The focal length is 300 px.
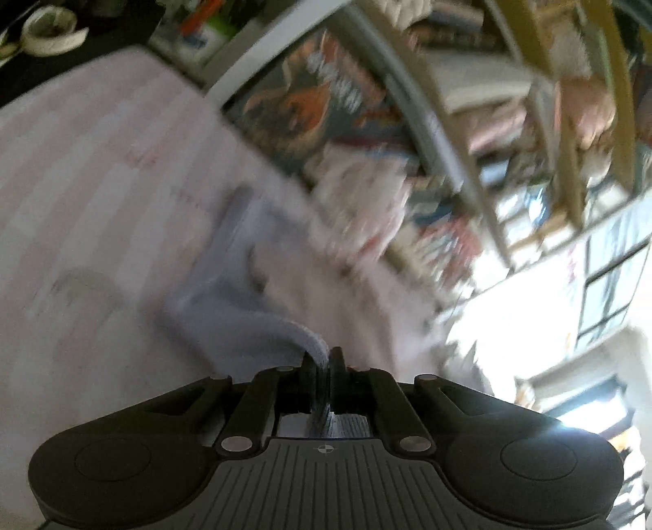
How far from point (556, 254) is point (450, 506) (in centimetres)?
109.1

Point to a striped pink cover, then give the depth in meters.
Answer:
[82, 171], 0.191 meters

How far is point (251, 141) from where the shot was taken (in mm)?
471

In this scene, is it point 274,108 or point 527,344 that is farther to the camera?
point 527,344

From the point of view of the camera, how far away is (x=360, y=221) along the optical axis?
0.585 m

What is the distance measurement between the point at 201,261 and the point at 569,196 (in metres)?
0.956

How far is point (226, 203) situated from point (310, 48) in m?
0.306

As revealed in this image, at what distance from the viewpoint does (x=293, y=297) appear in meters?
0.358

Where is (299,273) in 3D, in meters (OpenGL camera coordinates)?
(-0.036, 0.010, -0.396)

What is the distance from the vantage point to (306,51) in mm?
396

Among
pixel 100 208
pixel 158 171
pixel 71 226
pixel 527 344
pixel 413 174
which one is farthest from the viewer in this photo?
pixel 527 344

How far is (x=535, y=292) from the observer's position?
5.339ft

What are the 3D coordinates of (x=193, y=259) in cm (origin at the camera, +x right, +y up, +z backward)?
(-12.7, 2.0, -26.9)

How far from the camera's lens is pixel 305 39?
385 mm

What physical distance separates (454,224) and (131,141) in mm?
831

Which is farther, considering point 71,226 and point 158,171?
point 158,171

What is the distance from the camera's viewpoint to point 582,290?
1651 mm

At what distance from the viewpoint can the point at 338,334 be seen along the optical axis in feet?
1.324
